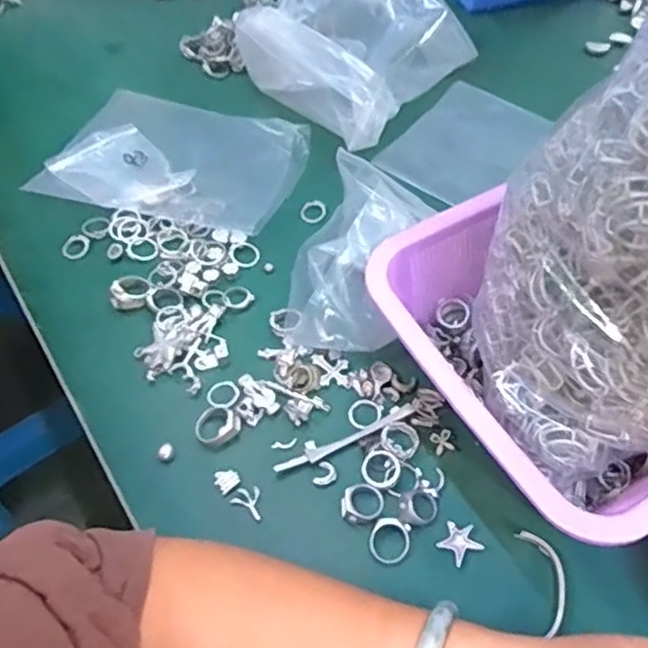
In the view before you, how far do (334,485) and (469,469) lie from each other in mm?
85

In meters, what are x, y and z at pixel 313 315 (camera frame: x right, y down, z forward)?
(-0.005, -0.005, 0.459)

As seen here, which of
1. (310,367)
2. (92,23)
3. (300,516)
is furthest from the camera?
(92,23)

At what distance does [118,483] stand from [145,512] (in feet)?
0.08

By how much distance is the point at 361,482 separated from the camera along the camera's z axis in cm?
39.4

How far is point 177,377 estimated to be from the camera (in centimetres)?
45.0

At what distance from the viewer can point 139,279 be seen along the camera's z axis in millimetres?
495

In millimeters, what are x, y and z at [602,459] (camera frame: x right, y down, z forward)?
(157, 77, 350)

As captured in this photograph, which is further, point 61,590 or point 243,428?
point 243,428

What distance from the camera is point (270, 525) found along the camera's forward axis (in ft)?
1.28

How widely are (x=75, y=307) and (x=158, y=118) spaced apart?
0.22 meters

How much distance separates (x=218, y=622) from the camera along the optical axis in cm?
29.2

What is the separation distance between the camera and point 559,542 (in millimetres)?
363

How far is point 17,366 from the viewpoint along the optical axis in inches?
38.97

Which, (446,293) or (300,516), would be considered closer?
(300,516)

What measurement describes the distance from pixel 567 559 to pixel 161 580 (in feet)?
0.72

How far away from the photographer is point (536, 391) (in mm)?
351

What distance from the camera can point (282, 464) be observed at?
0.41m

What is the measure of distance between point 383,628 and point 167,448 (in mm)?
183

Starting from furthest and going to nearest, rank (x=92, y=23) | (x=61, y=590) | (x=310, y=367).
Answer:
(x=92, y=23)
(x=310, y=367)
(x=61, y=590)

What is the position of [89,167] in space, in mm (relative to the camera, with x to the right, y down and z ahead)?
(-190, -128, 570)

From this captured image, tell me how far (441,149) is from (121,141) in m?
0.28

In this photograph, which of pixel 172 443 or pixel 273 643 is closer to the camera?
pixel 273 643
